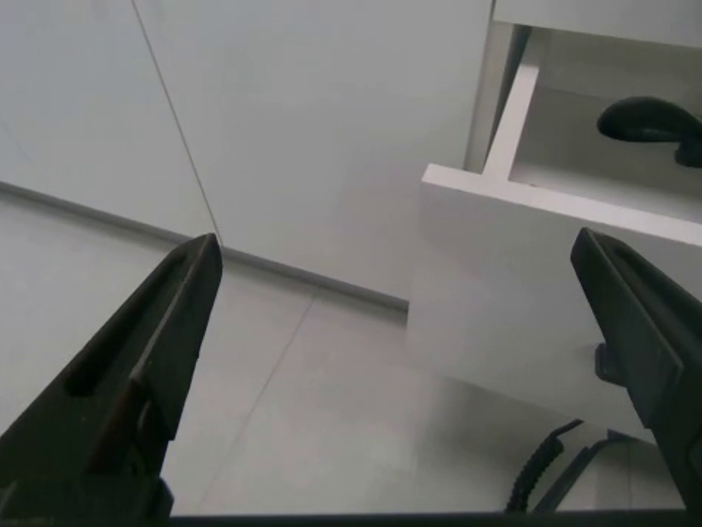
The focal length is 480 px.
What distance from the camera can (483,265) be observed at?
291 millimetres

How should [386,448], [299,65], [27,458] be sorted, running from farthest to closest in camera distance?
[386,448] > [299,65] > [27,458]

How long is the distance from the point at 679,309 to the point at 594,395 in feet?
0.980

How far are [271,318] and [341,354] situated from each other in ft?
0.467

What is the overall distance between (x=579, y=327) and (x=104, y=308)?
2.662 ft

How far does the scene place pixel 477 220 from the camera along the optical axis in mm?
265

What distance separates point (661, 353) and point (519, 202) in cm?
16.3

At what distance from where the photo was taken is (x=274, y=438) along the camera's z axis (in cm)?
71.2

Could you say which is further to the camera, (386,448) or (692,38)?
(386,448)

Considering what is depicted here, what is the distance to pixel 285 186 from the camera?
0.650 metres

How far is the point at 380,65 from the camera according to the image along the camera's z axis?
0.475m

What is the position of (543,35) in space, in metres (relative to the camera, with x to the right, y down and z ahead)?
(0.177, -0.209, 0.436)

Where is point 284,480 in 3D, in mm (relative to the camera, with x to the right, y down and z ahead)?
(-94, 307, 675)

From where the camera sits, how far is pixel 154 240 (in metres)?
0.949

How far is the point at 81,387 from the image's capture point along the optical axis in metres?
0.082

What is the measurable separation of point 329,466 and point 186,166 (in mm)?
475

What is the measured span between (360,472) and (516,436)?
0.771 feet

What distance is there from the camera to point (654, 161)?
551mm

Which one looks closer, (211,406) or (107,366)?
(107,366)

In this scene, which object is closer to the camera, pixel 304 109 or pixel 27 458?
pixel 27 458

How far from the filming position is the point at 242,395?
753mm

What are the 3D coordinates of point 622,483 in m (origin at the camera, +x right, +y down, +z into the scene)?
(0.377, 0.306, 0.648)

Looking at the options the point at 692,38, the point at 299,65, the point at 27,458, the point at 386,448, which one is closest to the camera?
the point at 27,458
